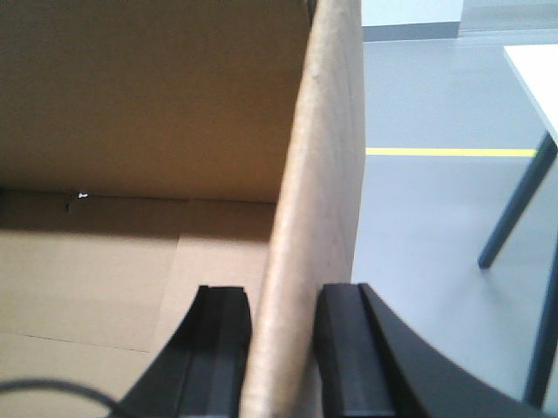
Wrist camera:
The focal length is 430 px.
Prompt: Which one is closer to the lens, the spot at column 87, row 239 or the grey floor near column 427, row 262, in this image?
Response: The spot at column 87, row 239

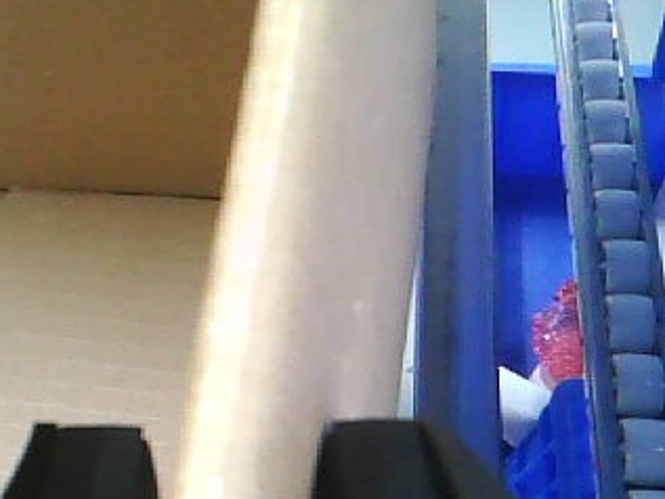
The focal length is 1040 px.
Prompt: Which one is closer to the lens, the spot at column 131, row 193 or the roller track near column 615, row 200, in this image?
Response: The spot at column 131, row 193

